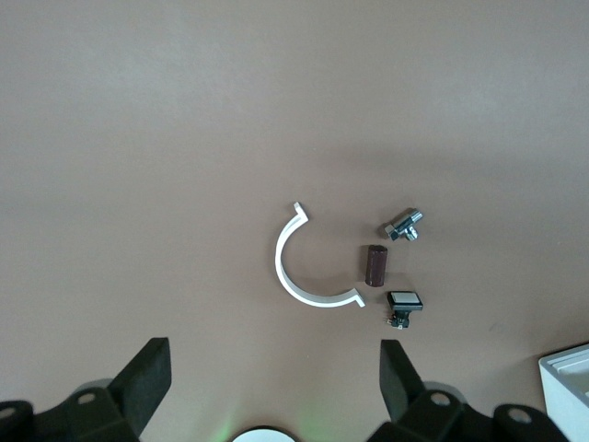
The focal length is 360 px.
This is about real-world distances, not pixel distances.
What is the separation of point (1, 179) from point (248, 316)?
1.394 feet

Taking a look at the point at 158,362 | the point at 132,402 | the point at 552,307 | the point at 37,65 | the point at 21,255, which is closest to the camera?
the point at 132,402

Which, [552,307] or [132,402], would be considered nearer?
[132,402]

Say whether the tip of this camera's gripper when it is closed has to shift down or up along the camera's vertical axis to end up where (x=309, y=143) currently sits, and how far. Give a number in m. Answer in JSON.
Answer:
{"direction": "up", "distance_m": 0.180}

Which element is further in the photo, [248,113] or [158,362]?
[248,113]

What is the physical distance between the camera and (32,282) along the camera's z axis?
22.50 inches

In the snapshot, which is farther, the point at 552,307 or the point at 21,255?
the point at 552,307

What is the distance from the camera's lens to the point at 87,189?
528 millimetres

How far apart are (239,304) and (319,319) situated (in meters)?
0.137

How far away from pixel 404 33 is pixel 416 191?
0.219m

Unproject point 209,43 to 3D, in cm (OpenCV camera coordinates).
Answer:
(-11.8, -24.2, 47.4)

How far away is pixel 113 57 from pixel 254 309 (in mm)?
425

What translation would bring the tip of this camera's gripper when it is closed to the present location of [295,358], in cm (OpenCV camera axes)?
(0.8, 17.4, 46.5)

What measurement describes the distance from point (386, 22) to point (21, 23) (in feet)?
1.561

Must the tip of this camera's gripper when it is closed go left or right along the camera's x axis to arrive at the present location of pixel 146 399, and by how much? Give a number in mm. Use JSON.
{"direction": "left", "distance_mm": 45}

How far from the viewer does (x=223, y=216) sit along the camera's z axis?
0.547 meters

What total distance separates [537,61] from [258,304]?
0.547 metres

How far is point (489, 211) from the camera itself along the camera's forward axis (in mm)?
556

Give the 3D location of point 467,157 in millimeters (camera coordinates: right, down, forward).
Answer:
(253, -100, 530)

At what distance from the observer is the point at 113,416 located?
97 mm

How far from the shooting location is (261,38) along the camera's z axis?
47.3 cm

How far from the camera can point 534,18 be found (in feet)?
1.560

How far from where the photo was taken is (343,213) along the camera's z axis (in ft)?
1.806

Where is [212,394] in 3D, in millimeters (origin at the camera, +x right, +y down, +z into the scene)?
(-156, 310, 648)

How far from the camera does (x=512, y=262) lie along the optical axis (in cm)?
58.4

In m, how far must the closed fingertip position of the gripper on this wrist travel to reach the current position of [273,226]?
0.395

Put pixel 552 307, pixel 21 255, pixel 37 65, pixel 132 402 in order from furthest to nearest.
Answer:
pixel 552 307, pixel 21 255, pixel 37 65, pixel 132 402
